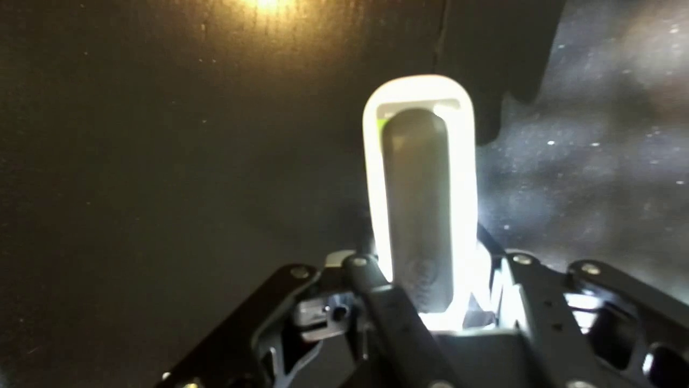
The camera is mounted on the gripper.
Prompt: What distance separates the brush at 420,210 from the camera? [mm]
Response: 129 mm

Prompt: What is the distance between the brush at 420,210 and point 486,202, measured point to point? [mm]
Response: 55 mm

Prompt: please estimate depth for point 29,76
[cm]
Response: 19.8 cm

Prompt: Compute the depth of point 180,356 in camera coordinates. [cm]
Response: 20.6 cm

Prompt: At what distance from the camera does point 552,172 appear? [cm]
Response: 16.6 cm

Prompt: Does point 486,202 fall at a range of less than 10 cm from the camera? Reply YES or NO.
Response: NO

